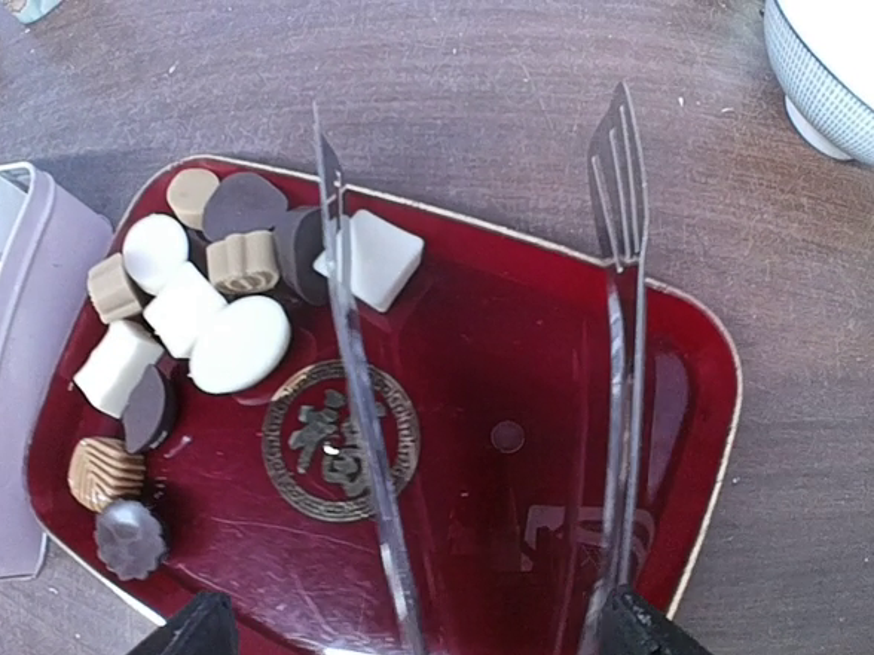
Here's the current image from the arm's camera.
Side of the chocolate at pixel <149, 418> with respect to the end effector: left or right?

Should be left.

Euclidean distance, fingertips → the red tray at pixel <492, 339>?

About 0.099 m from the red tray.

How far the fingers are from the white divided box at pixel <20, 222>?

I'd put it at 0.202 m.

